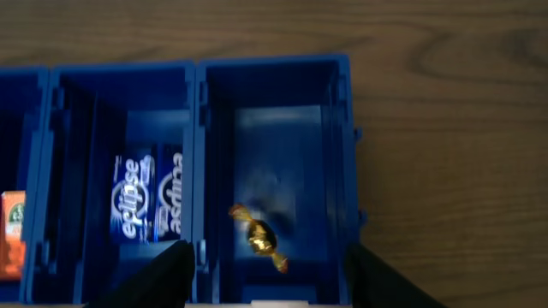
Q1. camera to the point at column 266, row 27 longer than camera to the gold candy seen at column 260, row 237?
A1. Yes.

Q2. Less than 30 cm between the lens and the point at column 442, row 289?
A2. Yes.

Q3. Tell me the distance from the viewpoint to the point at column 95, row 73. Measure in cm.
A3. 19.2 cm.

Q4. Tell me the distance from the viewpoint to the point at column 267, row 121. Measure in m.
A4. 0.257 m.

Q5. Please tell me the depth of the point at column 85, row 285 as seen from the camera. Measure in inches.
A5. 7.9 in.

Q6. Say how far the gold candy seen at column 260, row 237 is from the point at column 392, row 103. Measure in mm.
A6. 174 mm.

